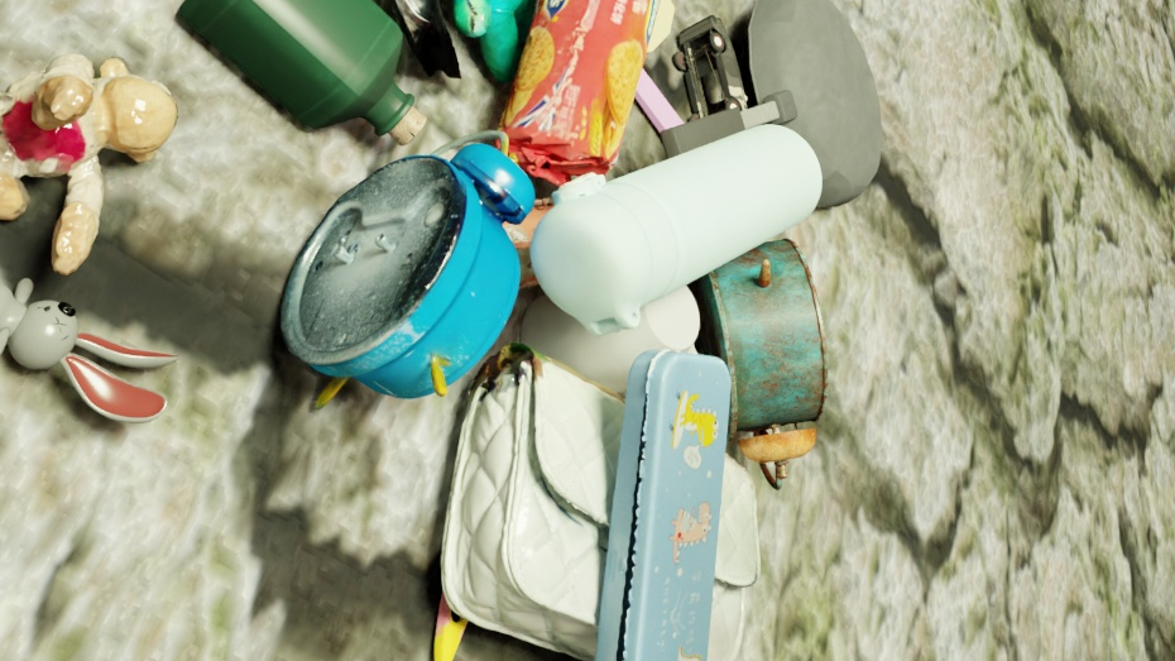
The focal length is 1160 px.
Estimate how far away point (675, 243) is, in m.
0.594
